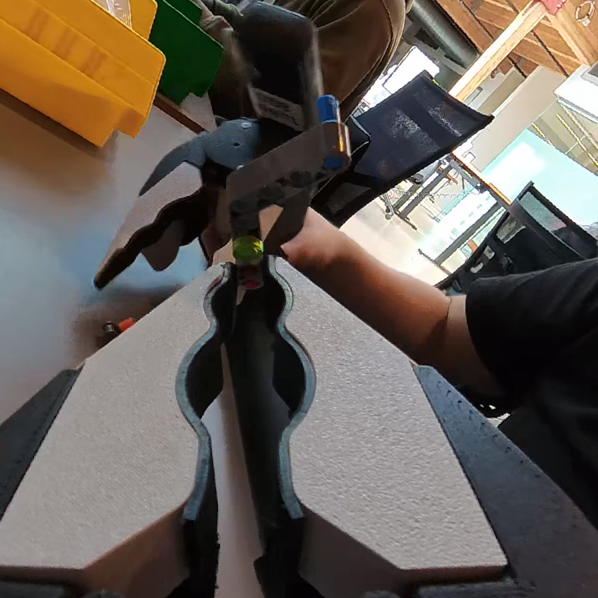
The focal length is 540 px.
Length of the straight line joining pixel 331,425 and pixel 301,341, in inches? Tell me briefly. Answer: About 1 inch, straight-line.
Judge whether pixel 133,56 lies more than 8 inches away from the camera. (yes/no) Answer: yes
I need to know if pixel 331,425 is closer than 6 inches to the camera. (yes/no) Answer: yes
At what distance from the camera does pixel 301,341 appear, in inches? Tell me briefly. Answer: Roughly 4 inches.
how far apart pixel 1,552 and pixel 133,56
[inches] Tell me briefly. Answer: It comes to 17 inches.
